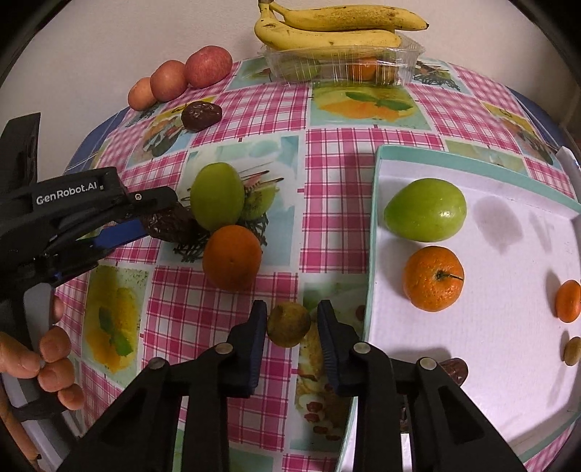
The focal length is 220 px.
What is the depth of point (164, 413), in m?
0.048
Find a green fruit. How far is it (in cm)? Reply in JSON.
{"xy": [428, 210], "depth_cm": 9.9}
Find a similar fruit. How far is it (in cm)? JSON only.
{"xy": [232, 253], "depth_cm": 11.7}
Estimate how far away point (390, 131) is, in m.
0.155
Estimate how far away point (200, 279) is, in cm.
15.0
